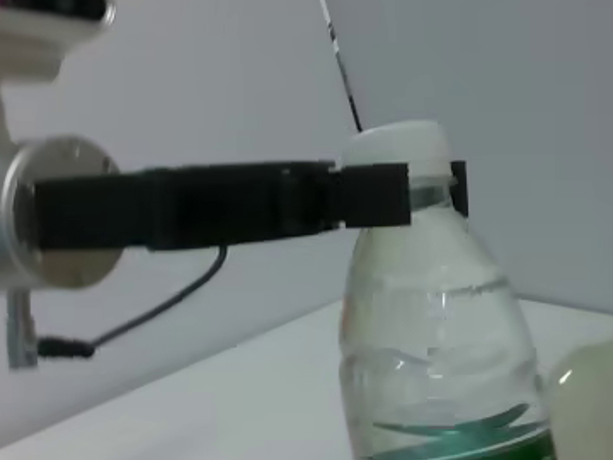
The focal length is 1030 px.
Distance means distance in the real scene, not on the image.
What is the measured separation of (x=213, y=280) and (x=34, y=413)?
0.614 feet

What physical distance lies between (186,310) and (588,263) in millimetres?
375

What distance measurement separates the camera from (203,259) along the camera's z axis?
0.948 metres

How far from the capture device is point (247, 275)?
0.964 meters

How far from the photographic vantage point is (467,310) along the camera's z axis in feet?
1.009

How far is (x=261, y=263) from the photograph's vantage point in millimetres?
968

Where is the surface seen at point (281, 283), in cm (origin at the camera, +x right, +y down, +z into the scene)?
(-2.3, 5.1, 97.7)

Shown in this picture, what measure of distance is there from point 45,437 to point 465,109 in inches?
17.03

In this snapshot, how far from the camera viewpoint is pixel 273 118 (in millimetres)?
962

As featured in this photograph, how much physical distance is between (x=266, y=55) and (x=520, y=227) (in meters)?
0.299

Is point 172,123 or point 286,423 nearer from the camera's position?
point 286,423

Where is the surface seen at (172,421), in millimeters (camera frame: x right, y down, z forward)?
(-101, 146, 802)

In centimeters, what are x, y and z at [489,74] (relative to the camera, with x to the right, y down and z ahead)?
(13.9, -11.9, 77.5)

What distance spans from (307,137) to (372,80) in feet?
0.274

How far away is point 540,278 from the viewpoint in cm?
80.6

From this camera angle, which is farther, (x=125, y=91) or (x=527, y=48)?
(x=125, y=91)

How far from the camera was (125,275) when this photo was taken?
3.013 feet

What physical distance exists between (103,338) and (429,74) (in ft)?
1.185

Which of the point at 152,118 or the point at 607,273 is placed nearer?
the point at 607,273

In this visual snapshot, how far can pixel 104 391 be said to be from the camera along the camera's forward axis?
918mm

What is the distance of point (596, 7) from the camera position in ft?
2.120
